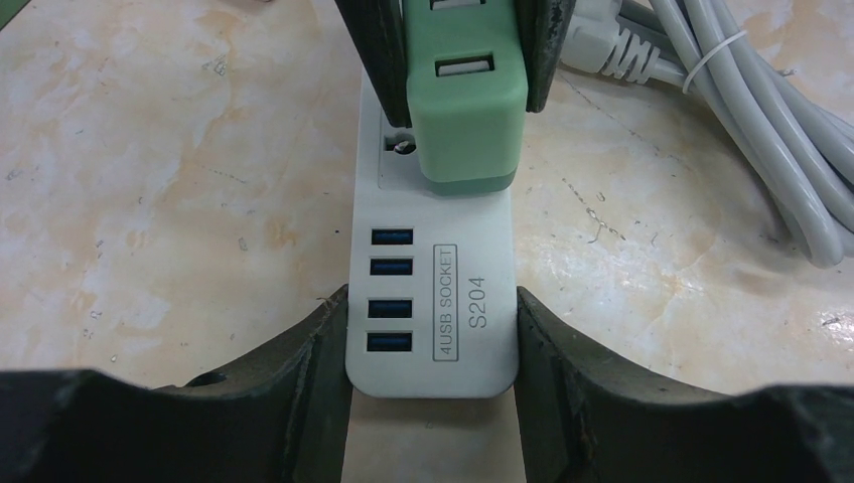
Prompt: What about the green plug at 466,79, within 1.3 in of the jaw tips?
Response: nope

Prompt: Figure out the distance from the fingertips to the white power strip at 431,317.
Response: 1.0 in

